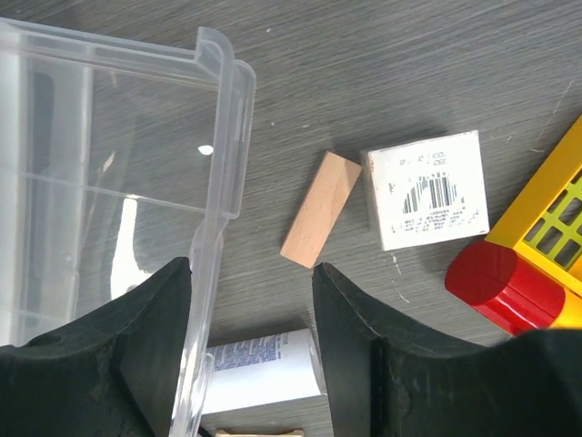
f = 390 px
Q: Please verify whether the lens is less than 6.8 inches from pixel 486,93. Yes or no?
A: no
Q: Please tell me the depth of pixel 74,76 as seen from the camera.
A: 25.8 centimetres
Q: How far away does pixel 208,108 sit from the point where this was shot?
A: 26.0 centimetres
